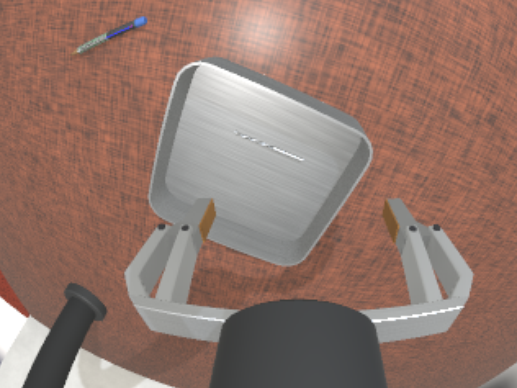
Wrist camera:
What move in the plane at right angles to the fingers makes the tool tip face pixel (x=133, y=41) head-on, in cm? left by 13.2, up by 11.0
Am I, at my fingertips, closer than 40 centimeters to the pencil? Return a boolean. true
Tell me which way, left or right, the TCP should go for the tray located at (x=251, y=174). left
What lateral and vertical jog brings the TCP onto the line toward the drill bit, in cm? left by 2.2, up by 1.9
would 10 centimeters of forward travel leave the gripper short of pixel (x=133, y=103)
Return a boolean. false
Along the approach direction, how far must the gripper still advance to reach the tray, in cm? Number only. 5.6
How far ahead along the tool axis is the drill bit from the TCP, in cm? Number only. 5.2
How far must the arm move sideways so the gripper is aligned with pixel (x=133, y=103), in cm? left by 14.0
